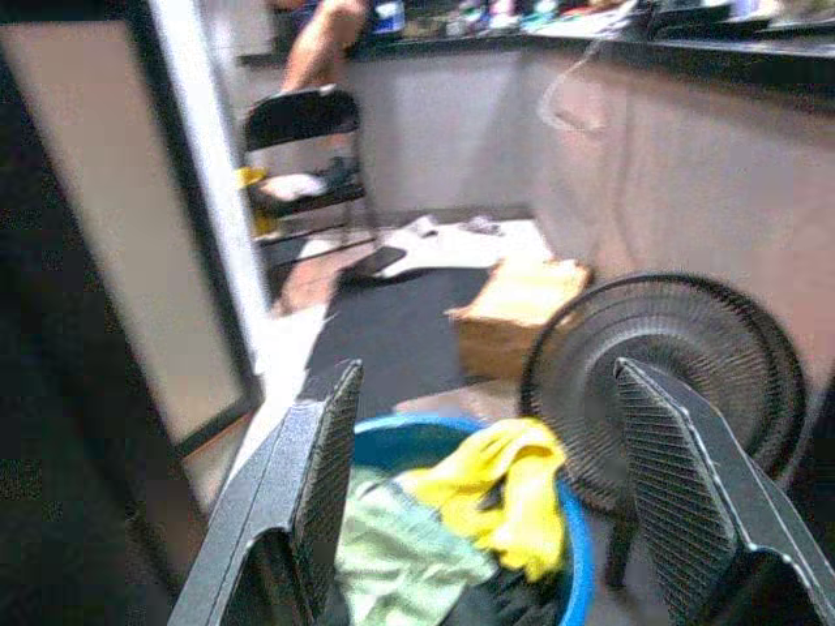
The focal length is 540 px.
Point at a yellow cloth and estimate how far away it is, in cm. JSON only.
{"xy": [517, 450], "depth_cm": 53.3}
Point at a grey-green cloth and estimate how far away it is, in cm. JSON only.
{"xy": [405, 567], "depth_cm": 49.3}
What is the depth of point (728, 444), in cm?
8.0
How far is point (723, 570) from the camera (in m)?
0.070
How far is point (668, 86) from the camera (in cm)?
100.9
